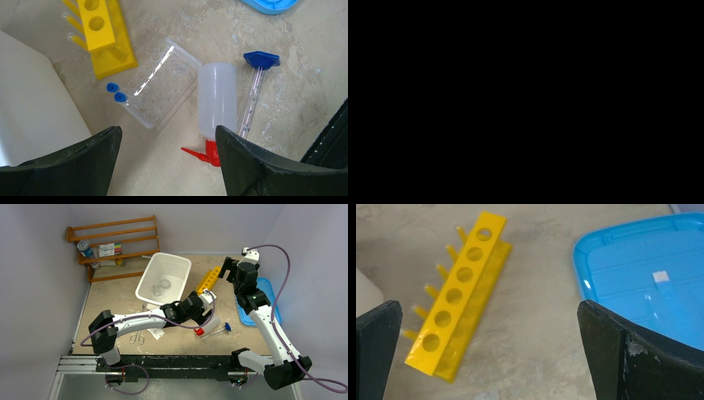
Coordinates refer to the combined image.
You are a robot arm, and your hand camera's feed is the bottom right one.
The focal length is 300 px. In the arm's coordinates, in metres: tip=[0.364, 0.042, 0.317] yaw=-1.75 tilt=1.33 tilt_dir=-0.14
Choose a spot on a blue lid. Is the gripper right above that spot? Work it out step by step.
Blue lid: pixel (671, 288)
Going straight down, the gripper lands at: (524, 375)
Offset right in the picture ≈ 0.219 m
Offset up in the picture ≈ 0.115 m
Picture right, in the arm's axes = (cos(yaw), sin(yaw)) = (cos(-1.75), sin(-1.75)) = (-0.178, -0.984)
Picture up, in the arm's axes = (-sin(yaw), cos(yaw)) = (0.984, -0.178)
Move = offset right · picture right + offset up · picture up = 0.219 · (-0.178, -0.984) + 0.115 · (0.984, -0.178) = (0.074, -0.236) m
Goal = tip + move = (0.364, 0.042) + (0.074, -0.236) = (0.438, -0.194) m
Distance to move = √(0.074² + (-0.236)²) = 0.247 m
Lined up (within 0.02 m)? 0.247 ≥ 0.02, so no
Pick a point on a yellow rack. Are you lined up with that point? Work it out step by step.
Yellow rack: pixel (462, 292)
Going straight down, the gripper lands at: (524, 375)
Offset right in the picture ≈ -0.071 m
Offset up in the picture ≈ 0.092 m
Picture right, in the arm's axes = (cos(yaw), sin(yaw)) = (cos(-1.75), sin(-1.75)) = (-0.178, -0.984)
Picture up, in the arm's axes = (-sin(yaw), cos(yaw)) = (0.984, -0.178)
Move = offset right · picture right + offset up · picture up = -0.071 · (-0.178, -0.984) + 0.092 · (0.984, -0.178) = (0.103, 0.053) m
Goal = tip + move = (0.364, 0.042) + (0.103, 0.053) = (0.467, 0.095) m
Distance to move = √(0.103² + 0.053²) = 0.116 m
Lined up (within 0.02 m)? 0.116 ≥ 0.02, so no
